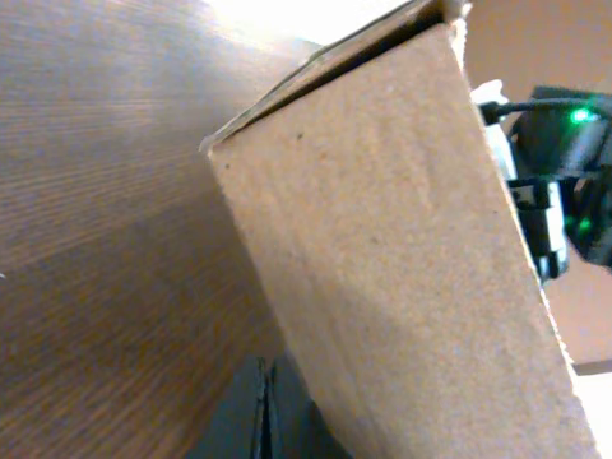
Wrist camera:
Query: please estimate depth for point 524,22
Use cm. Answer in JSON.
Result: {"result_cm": 78.4}
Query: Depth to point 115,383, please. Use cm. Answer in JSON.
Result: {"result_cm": 15.0}
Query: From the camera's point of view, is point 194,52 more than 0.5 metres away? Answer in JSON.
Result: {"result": false}
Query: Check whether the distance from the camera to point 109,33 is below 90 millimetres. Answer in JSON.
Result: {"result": false}
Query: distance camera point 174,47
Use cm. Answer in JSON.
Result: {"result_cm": 26.6}
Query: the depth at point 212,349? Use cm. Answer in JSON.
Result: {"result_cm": 20.0}
